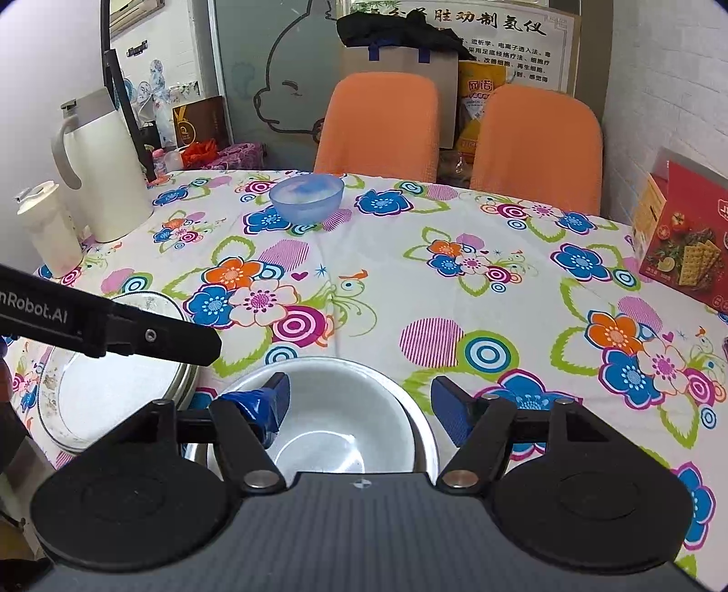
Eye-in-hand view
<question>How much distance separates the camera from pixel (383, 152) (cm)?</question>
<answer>Its depth is about 92.9 cm.</answer>
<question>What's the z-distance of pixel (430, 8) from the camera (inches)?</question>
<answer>I'd estimate 38.0 in.</answer>
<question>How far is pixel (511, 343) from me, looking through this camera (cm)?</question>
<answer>I'd say 28.7 cm.</answer>
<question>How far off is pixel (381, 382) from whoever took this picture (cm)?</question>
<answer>21.0 cm from the camera.</answer>
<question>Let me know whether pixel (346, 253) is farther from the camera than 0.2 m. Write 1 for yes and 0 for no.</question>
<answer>1</answer>
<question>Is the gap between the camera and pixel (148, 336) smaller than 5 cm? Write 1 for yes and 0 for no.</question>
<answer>0</answer>
